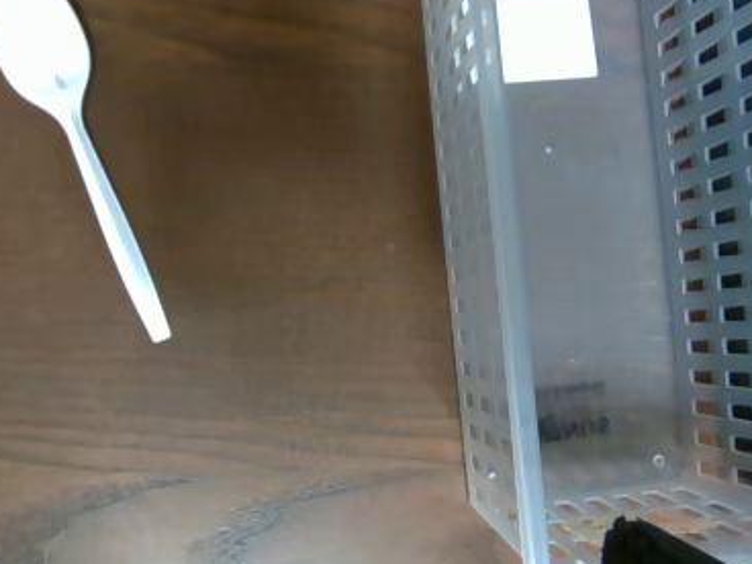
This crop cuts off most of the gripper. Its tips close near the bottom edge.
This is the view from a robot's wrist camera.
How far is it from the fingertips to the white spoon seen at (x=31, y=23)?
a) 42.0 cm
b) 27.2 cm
b)

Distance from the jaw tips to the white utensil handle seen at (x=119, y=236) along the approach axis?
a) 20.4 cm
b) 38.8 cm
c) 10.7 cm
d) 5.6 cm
a)

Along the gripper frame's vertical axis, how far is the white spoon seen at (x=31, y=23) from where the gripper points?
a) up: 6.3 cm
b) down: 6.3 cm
a)

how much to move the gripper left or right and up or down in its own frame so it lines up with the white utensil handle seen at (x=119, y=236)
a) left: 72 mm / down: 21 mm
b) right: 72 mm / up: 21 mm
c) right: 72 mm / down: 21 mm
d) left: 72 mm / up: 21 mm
a)

